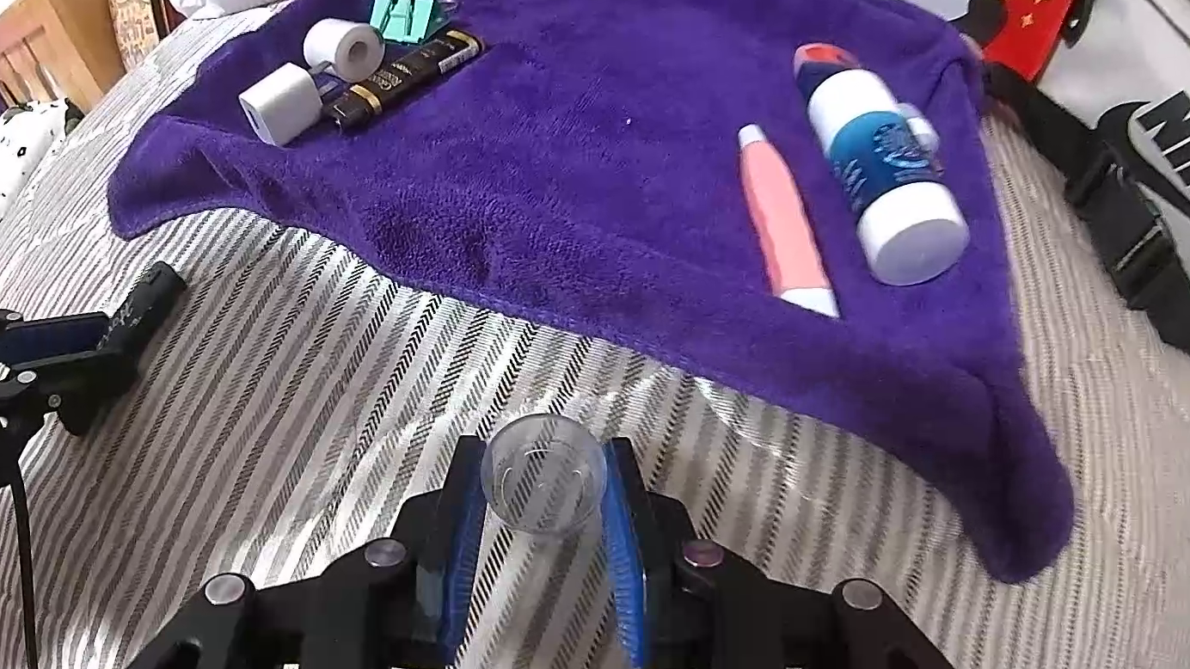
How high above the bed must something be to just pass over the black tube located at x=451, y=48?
0.016 meters

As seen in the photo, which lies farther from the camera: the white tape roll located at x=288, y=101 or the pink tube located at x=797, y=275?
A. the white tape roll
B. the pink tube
A.

